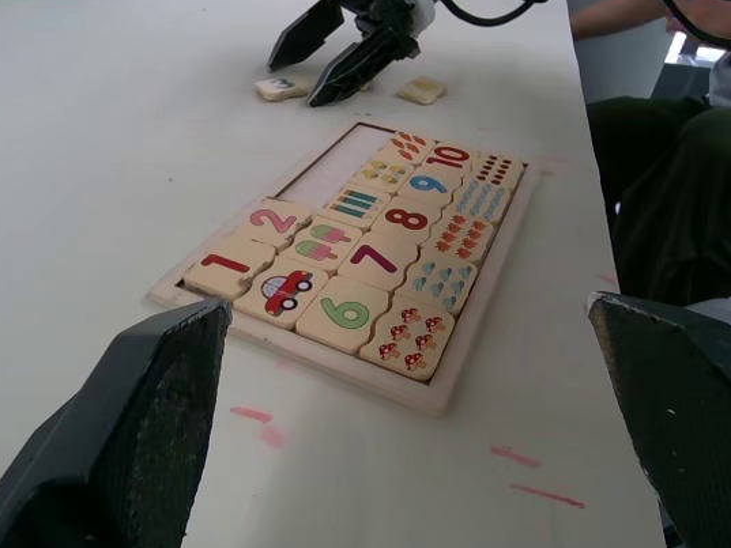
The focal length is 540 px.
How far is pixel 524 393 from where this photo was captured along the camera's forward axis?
7.85 inches

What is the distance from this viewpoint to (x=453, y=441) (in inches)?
7.15

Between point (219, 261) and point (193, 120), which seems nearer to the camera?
point (219, 261)

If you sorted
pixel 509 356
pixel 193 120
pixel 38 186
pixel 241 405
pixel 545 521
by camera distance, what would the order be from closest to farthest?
pixel 545 521, pixel 241 405, pixel 509 356, pixel 38 186, pixel 193 120

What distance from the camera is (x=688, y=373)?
0.074 meters

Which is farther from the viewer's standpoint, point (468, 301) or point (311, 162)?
point (311, 162)

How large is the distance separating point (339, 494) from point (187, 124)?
26.1cm

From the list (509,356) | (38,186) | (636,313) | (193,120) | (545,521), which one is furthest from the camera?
(193,120)

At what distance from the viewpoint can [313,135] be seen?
0.341 meters

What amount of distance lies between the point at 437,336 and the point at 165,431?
151 mm

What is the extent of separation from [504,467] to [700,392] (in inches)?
4.53

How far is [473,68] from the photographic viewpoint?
17.95 inches

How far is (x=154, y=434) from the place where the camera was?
0.067 meters

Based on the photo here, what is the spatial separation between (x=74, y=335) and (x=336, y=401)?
10.3cm

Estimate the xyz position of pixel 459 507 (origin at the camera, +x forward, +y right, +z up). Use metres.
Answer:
(0.165, 0.028, -0.071)

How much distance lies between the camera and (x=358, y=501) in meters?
0.164

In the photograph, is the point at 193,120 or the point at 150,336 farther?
the point at 193,120

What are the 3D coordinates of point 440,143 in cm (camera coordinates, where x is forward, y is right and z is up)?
(34.0, 4.7, 8.3)

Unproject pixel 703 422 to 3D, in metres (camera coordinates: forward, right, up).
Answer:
(0.071, 0.044, -0.020)

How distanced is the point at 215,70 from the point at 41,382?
0.301 m

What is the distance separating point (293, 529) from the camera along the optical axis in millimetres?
156

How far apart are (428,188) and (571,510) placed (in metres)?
0.177

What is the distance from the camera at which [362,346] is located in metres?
0.206
